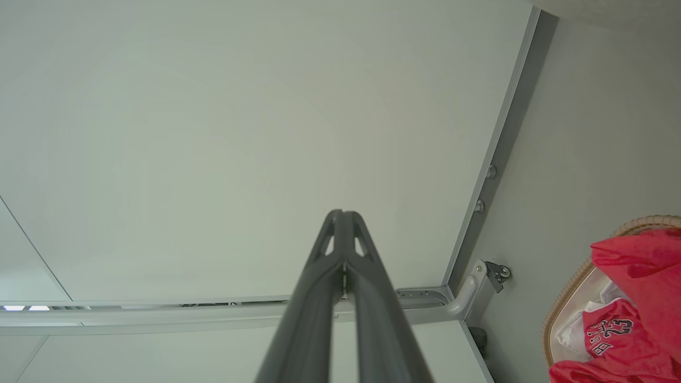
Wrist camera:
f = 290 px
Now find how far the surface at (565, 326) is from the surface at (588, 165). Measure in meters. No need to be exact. 0.29
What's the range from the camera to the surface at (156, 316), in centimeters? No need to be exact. 75
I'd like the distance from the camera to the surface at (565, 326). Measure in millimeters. 412
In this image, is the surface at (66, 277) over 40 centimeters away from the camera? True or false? True
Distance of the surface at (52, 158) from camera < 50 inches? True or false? True
